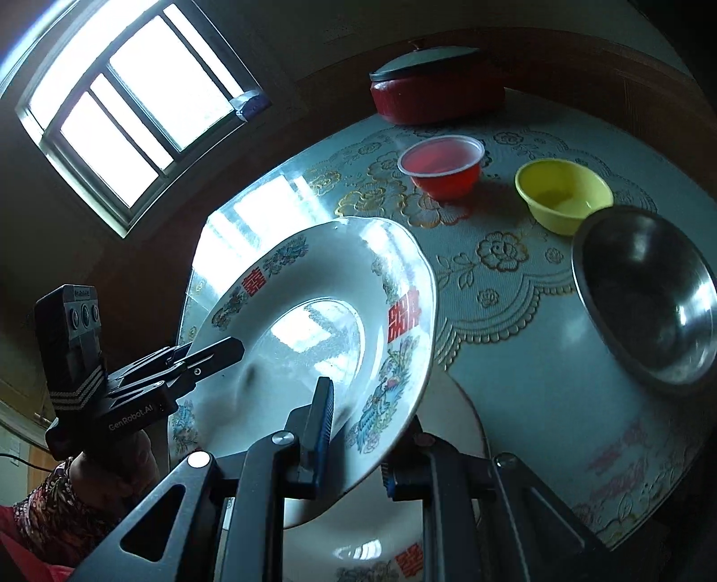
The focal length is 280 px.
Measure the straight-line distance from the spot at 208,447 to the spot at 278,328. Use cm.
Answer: 9.9 cm
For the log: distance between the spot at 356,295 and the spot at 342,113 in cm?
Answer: 136.6 cm
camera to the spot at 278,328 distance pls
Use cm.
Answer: 18.8 cm
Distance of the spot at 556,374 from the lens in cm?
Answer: 17.0 cm
